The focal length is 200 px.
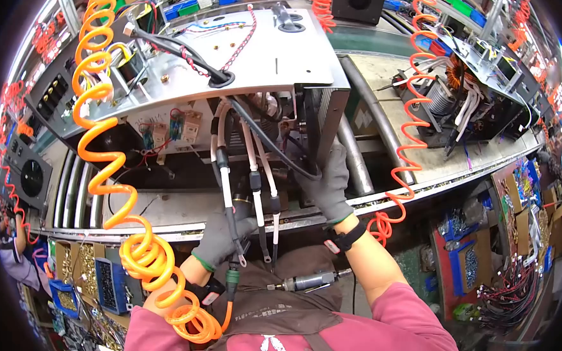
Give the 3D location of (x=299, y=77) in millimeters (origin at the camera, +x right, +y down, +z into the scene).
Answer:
(18, -97, 178)

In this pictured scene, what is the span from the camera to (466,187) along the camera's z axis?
2.541 feet

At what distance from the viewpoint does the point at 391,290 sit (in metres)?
0.232

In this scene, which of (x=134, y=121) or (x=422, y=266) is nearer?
(x=134, y=121)

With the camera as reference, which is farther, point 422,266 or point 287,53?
point 422,266

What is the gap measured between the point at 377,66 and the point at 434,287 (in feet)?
4.501

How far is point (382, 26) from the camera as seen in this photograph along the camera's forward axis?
0.852 m

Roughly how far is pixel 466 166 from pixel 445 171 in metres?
0.142

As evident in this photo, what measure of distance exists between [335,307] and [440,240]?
2.648ft

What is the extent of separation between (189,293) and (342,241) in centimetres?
26.6

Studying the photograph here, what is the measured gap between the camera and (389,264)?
28.3 centimetres

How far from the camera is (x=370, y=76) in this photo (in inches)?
24.44

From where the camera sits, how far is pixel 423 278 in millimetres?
909

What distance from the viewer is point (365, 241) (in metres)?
0.314

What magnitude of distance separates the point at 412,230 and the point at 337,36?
1208 millimetres

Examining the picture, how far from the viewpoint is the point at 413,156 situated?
0.478m

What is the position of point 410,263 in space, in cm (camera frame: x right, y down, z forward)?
(83.7, 58.3, 98.2)

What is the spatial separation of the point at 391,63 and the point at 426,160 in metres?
0.495

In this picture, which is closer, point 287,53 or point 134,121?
point 287,53

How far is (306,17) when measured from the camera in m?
0.258

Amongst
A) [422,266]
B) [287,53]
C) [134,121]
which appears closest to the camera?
[287,53]

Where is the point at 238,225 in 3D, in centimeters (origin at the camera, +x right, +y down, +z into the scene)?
(-7.5, 8.7, 32.9)

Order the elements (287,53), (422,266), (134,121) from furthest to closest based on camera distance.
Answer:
(422,266), (134,121), (287,53)
